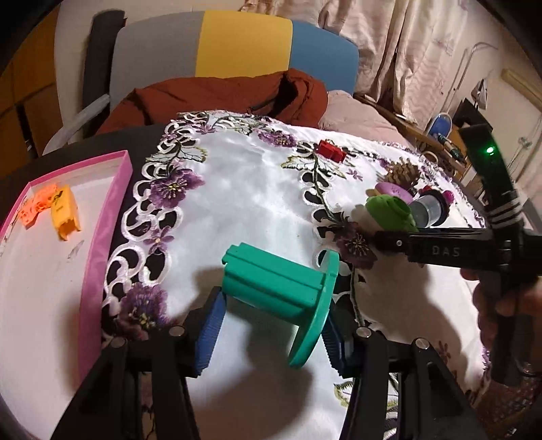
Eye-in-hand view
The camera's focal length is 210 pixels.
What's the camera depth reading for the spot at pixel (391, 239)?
168 mm
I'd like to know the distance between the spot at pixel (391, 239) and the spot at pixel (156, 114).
594 mm
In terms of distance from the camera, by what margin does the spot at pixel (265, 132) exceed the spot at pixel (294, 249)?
142 mm
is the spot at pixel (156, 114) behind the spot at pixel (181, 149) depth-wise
yes
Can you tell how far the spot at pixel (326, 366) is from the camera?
116 mm
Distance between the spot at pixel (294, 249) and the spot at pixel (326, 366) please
96 mm
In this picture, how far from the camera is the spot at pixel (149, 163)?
206 mm
